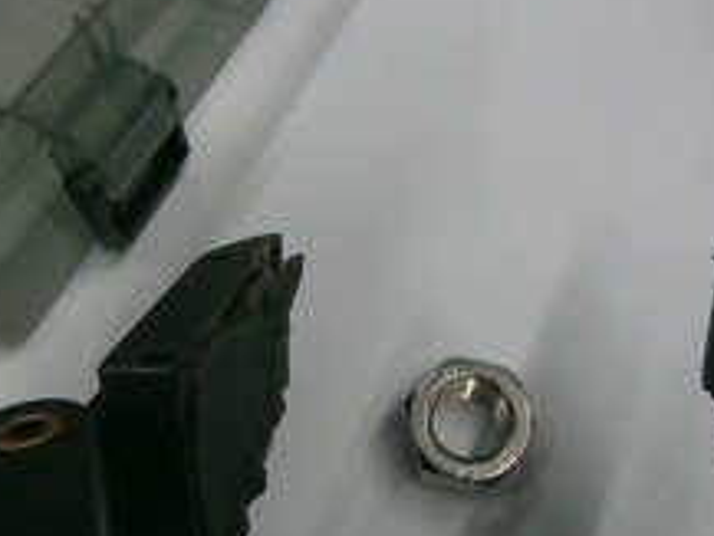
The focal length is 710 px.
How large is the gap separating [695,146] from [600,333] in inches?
2.18

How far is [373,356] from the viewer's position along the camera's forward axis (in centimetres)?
13.6

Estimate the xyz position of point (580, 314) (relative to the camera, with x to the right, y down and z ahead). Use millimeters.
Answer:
(45, 9, 139)

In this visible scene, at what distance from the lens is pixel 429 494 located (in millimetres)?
124

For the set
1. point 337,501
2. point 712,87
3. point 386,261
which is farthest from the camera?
point 712,87

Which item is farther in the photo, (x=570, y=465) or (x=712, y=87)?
(x=712, y=87)

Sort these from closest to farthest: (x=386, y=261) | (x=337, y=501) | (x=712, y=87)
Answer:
1. (x=337, y=501)
2. (x=386, y=261)
3. (x=712, y=87)

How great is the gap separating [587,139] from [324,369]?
0.262 feet

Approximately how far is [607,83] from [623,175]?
0.027 metres

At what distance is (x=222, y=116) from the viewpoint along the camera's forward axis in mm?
163

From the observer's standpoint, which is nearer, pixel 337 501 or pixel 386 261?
pixel 337 501

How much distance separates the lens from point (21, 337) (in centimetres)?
13.8

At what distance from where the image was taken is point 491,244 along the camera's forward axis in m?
0.146

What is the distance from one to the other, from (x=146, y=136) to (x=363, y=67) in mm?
60

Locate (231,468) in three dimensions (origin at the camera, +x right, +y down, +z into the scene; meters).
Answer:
(-0.013, 0.021, 0.077)

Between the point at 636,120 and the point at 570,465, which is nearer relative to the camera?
the point at 570,465

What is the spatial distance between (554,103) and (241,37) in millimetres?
76

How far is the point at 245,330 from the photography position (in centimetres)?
8.1

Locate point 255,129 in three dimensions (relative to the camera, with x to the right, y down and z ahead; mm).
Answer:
(-22, -31, 161)

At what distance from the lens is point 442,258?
0.145 meters

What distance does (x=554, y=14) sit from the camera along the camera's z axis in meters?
0.177

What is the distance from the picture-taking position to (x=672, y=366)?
13.3cm

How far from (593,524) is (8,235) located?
4.30 inches
